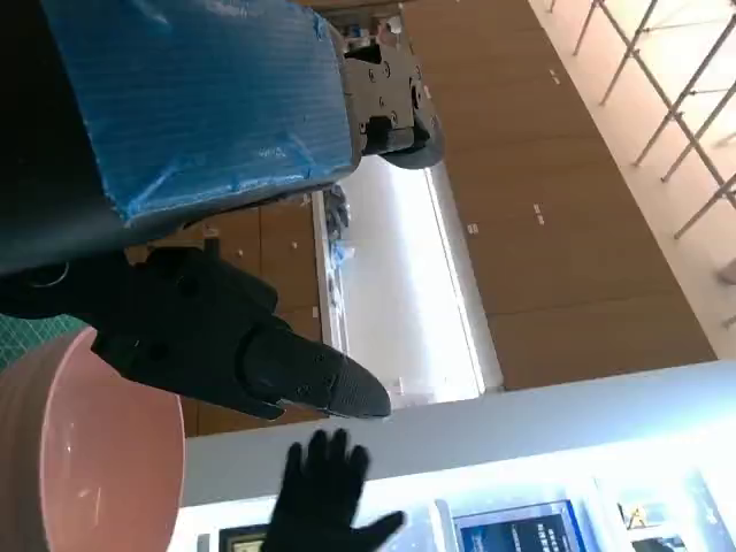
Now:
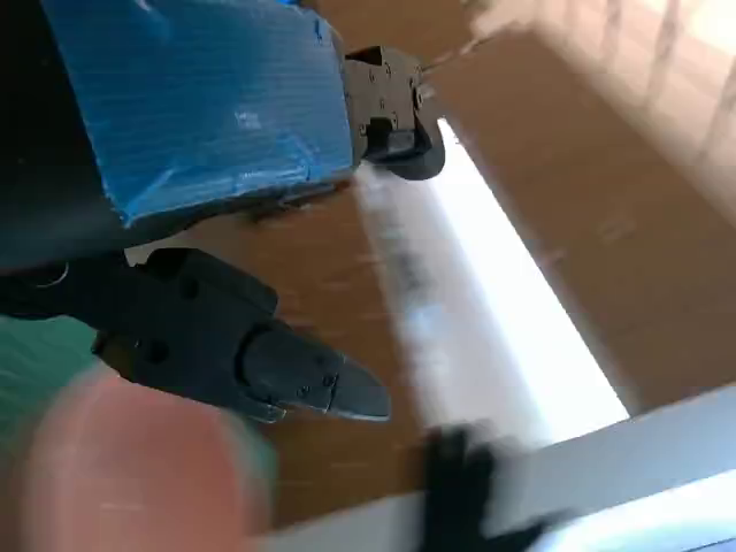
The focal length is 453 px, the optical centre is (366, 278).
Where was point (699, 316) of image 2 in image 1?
[568, 315]
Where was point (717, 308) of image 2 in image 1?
[583, 312]
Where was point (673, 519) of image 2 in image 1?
[499, 481]
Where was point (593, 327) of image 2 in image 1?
[480, 302]
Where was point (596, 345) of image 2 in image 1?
[477, 319]
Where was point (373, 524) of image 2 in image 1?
[232, 444]
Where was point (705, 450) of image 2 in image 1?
[542, 431]
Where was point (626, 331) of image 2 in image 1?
[506, 313]
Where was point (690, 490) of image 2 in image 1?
[520, 461]
